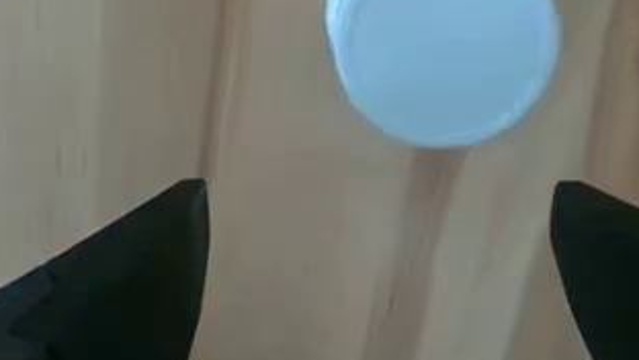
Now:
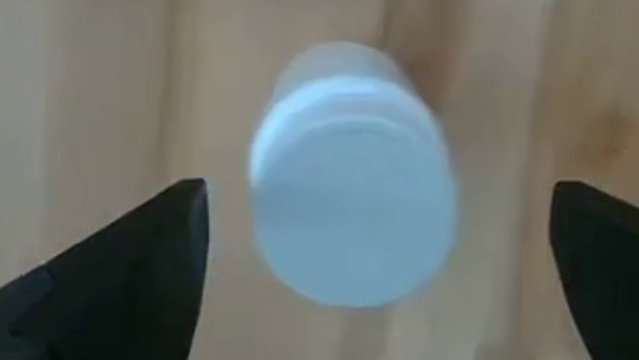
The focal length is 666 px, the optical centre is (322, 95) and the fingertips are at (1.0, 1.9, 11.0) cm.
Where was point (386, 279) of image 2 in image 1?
[472, 118]
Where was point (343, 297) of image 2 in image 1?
[417, 135]
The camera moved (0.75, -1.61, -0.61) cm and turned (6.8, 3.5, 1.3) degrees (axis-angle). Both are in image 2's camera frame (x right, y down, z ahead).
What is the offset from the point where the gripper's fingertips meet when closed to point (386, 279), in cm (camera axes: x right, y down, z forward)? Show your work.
In image 1: (472, 118)
Lens distortion: small
With the camera's turn undone = (472, 118) rotated by (-6.8, -3.5, -1.3) degrees = (433, 194)
Shift in y = 194 − 279 = -85 px
Pixels from centre = 194 − 95 = 99 px
Depth = (focal length × move down − pixels from centre × move ahead) / shift = (666 × (-1.61) − 99 × (-0.61)) / (-85) = (-1072.26 − (-60.39)) / (-85) = -1011.87 / (-85) = 11.9 cm
Right of the camera = (x − centre x) × depth / focal length = (386 − 322) × 11.9 / 666 = 1.1 cm
Down from the camera = (y − centre y) × depth / focal length = (279 − 95) × 11.9 / 666 = 3.3 cm
From the fingertips = (right, down, depth) − fingertips = (1.1, 3.3, 11.9) − (1.0, 1.9, 11.0) = (0.1, 1.4, 0.9) cm
Between the fingers? maybe
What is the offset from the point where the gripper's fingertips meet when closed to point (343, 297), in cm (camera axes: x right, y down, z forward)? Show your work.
In image 1: (417, 135)
Lens distortion: small
With the camera's turn undone = (417, 135) rotated by (-6.8, -3.5, -1.3) degrees = (379, 213)
Shift in y = 213 − 297 = -84 px
Pixels from centre = 213 − 95 = 118 px
Depth = (focal length × move down − pixels from centre × move ahead) / shift = (666 × (-1.61) − 118 × (-0.61)) / (-84) = (-1072.26 − (-71.98)) / (-84) = -1000.28 / (-84) = 11.9 cm
Right of the camera = (x − centre x) × depth / focal length = (343 − 322) × 11.9 / 666 = 0.4 cm
Down from the camera = (y − centre y) × depth / focal length = (297 − 95) × 11.9 / 666 = 3.6 cm
From the fingertips = (right, down, depth) − fingertips = (0.4, 3.6, 11.9) − (1.0, 1.9, 11.0) = (-0.6, 1.7, 0.9) cm
Between the fingers? no
